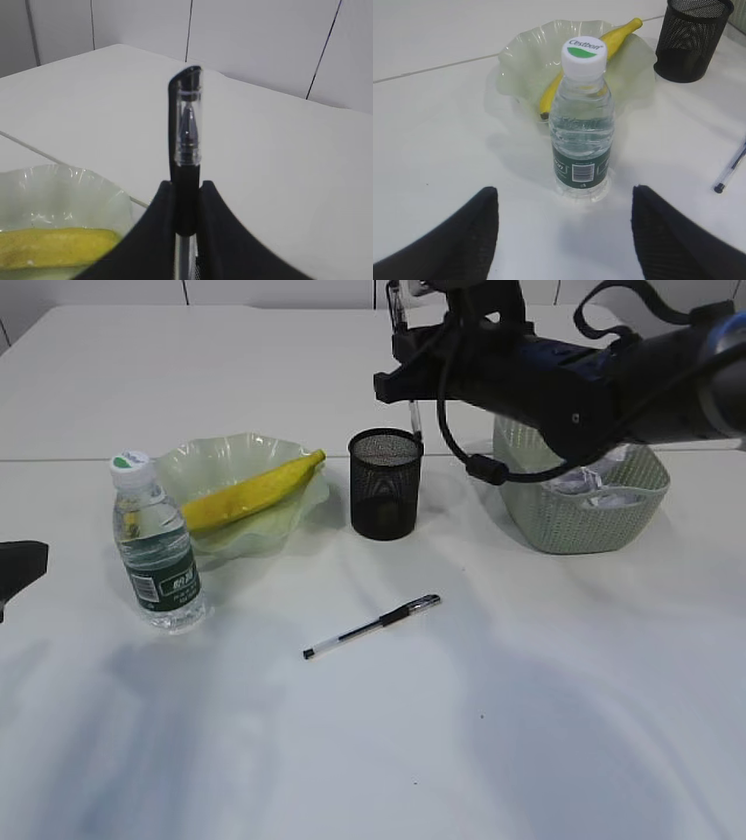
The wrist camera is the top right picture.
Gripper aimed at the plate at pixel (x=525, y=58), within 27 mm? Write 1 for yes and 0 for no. 0
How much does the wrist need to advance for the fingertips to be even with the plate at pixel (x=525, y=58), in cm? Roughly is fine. 34 cm.
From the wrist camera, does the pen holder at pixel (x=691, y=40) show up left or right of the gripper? Right.
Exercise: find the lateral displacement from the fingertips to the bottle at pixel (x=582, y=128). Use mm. 16 mm right.
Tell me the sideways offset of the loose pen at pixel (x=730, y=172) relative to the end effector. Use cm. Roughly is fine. 19 cm right.
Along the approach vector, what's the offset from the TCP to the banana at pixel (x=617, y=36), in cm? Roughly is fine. 33 cm.
